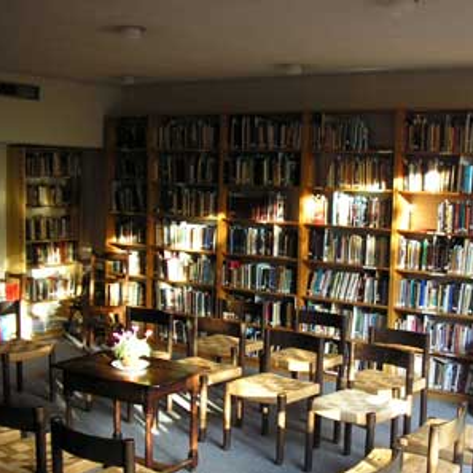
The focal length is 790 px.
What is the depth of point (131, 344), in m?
5.051
